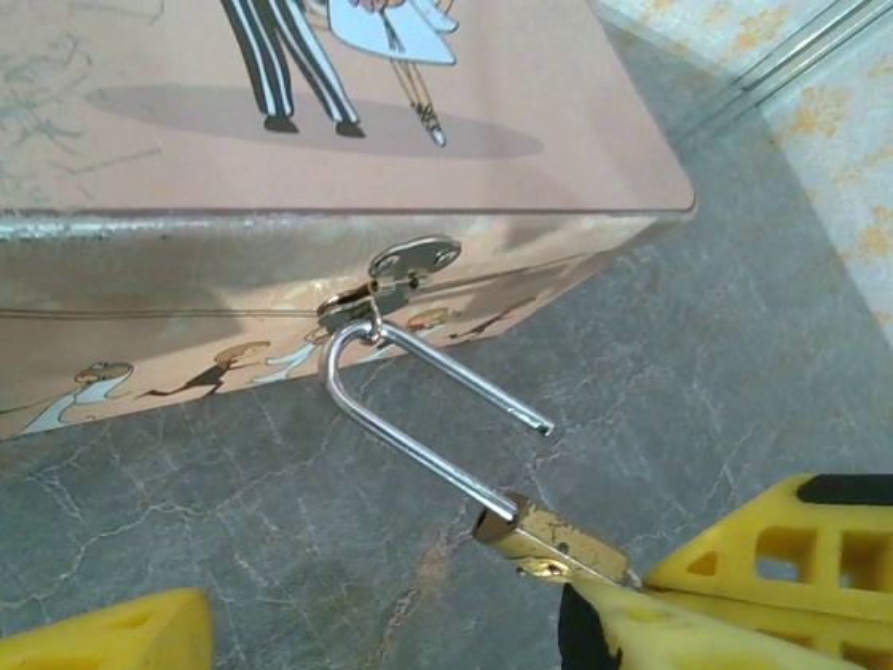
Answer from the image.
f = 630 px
Question: Teleop question: on the wrist feed, do I drive up or down to aim at the couple? Return JSON.
Answer: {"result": "up"}

Question: How much reach is still needed along the approach axis to get level with the couple, in centimetres? Round it. Return JSON.
Answer: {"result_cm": 8}

